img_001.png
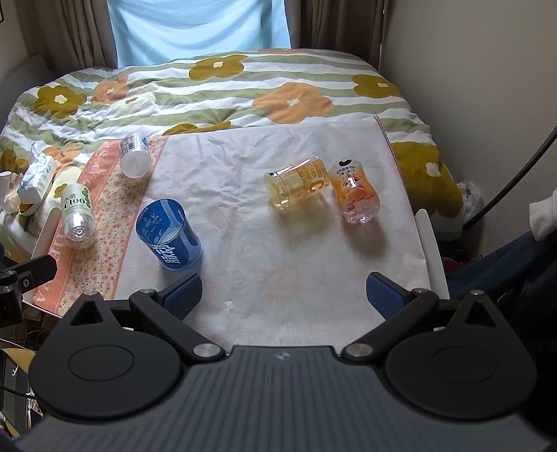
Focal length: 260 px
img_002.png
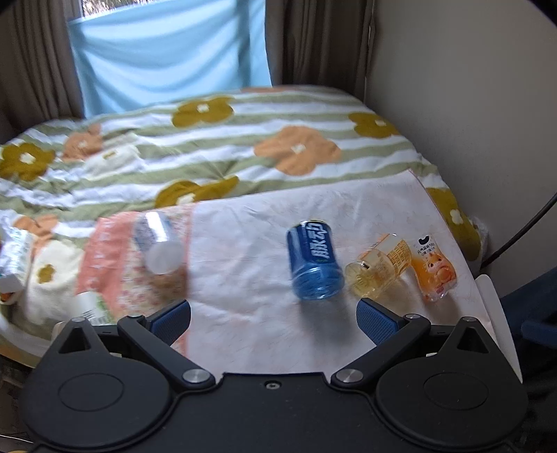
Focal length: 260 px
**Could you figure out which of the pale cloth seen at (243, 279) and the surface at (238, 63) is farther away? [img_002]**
The surface at (238, 63).

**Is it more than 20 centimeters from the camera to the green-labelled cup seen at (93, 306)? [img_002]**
Yes.

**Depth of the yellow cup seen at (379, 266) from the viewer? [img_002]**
30.1 centimeters.

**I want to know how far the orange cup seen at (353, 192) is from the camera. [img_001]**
34.4 centimeters.

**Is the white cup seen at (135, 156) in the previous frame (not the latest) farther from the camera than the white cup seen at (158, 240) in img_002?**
Yes.

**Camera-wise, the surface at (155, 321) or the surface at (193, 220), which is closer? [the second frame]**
The surface at (155, 321).

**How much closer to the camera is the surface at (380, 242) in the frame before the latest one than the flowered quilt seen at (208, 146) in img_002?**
48.1 centimeters.

